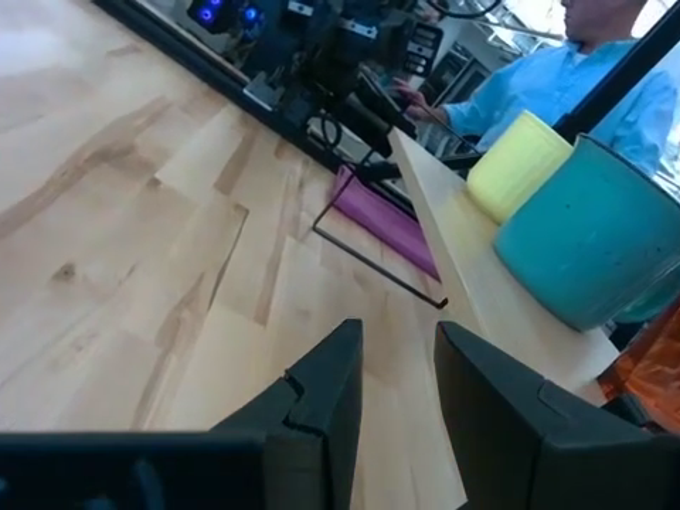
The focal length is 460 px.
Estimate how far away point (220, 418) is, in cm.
25.7
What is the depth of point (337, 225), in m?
0.58
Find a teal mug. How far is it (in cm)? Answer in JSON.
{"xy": [602, 233], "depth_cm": 28.7}
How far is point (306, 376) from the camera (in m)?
0.07
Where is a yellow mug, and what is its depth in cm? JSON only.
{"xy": [527, 155], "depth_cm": 41.0}
